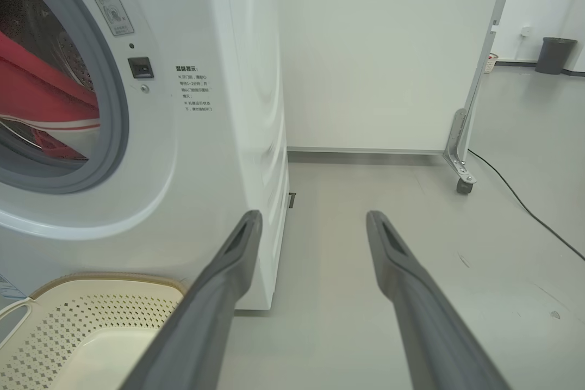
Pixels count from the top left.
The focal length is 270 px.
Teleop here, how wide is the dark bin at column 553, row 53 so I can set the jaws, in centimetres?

about 21.9 centimetres

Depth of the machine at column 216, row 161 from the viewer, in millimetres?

about 317 millimetres

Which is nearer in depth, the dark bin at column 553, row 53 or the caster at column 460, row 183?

the caster

